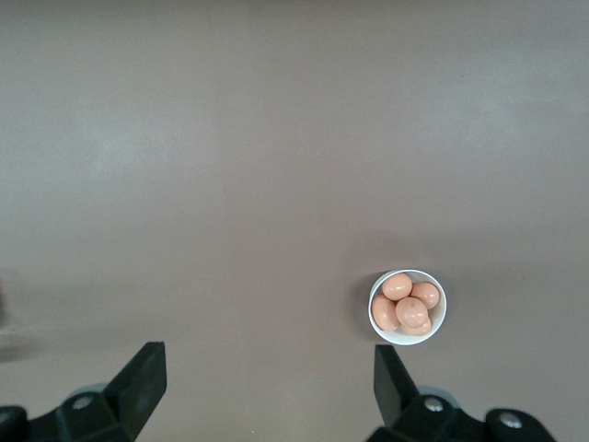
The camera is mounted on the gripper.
(1) How much do the fingers need to go left or right to get in line with the bowl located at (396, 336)? Roughly is fine.
Solution: right: 17 cm
(2) How far is the bowl in front of your fingers, counting only the gripper's forward direction? Roughly is fine.
Solution: around 36 cm
